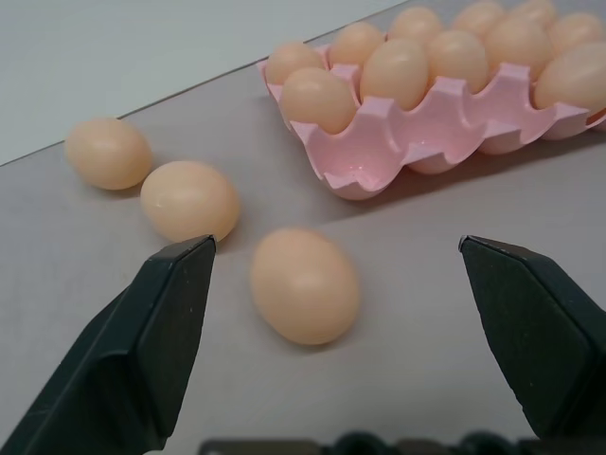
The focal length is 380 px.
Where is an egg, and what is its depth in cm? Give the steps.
Location: (304, 280)
Edge pixels: (304, 230), (304, 344)
Span in pixels = 344 − 230 = 114 px
Actual span ≈ 4.2 cm
Distance from the camera = focal length × actual span ÷ span in pixels = 380 × 4.2 ÷ 114 = 14.0 cm
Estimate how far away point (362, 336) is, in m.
0.144
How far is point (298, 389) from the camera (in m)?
0.132
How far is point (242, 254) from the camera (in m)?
0.175
